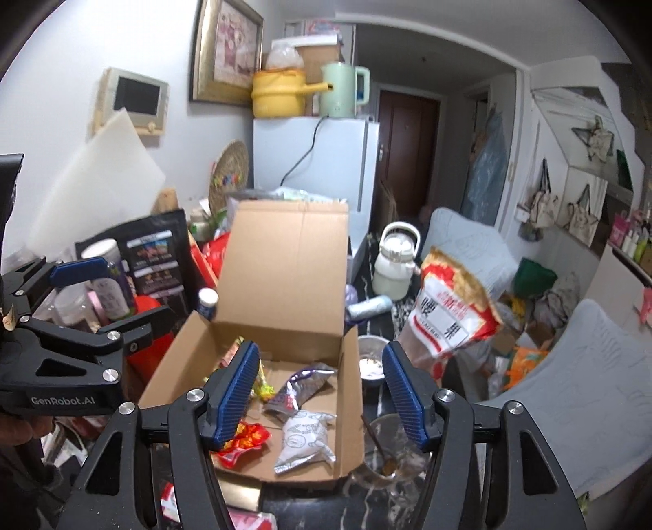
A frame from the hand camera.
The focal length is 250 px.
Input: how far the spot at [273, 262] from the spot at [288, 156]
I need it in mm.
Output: My estimate is 669 mm.
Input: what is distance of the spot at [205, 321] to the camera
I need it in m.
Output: Roughly 0.399 m.
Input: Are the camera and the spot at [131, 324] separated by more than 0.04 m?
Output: Yes
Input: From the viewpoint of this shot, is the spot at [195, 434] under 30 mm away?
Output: No
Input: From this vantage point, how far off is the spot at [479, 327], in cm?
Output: Looks like 28.6 cm.
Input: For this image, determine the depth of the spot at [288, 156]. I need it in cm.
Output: I'd estimate 92.3 cm.
